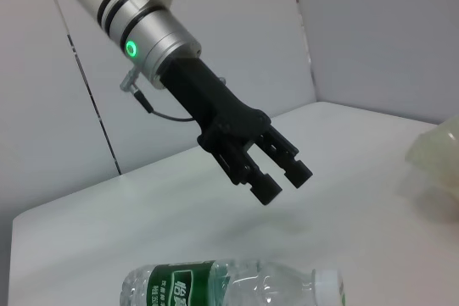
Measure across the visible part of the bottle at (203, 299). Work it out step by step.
Actual size: about 18.1 cm
Opposite edges: (120, 302), (344, 296)
Size in pixels = sqrt((344 - 120)^2 + (302 - 296)^2) = 224 px
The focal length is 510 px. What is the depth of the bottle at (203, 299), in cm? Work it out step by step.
Distance = focal length * actual size / size in pixels = 510 * 18.1 / 224 = 41.2 cm
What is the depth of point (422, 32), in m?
0.679
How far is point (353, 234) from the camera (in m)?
0.510
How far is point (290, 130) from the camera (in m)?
0.869
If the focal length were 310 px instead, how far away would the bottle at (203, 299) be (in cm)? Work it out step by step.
Distance = focal length * actual size / size in pixels = 310 * 18.1 / 224 = 25.0 cm
